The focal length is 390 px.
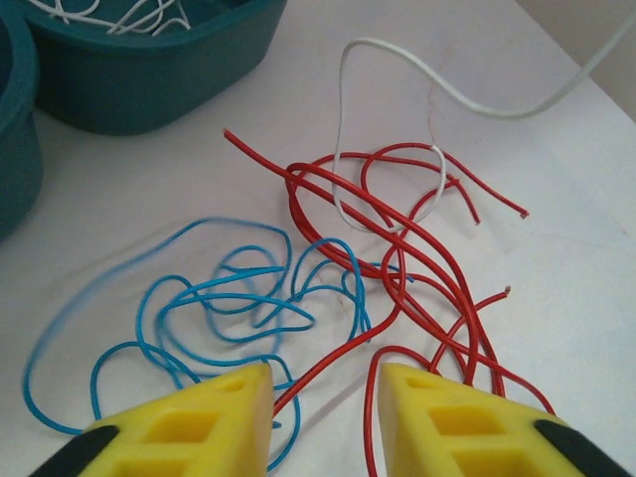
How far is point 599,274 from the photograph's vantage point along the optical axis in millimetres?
279

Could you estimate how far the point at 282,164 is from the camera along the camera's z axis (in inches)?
8.64

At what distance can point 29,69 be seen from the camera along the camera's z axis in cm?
11.2

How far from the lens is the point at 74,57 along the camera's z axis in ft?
0.448

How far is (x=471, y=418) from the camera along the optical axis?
0.231 feet

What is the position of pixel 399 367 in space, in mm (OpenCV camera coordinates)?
(18, 29, 87)

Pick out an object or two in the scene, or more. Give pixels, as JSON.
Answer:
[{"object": "white cable", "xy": [339, 149]}]

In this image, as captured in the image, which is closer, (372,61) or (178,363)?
(178,363)

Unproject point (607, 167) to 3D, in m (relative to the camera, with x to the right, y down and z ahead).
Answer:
(0.268, -0.065, 0.358)

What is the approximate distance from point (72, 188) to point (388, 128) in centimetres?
19.2

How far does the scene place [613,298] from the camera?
27.2cm

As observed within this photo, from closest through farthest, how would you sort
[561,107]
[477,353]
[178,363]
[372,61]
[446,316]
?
1. [178,363]
2. [477,353]
3. [446,316]
4. [372,61]
5. [561,107]

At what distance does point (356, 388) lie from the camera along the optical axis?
0.577 ft

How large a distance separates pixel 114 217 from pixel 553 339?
249mm

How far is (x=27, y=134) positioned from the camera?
0.122 m

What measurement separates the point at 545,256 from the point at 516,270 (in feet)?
0.111

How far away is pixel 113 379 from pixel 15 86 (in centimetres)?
10.2
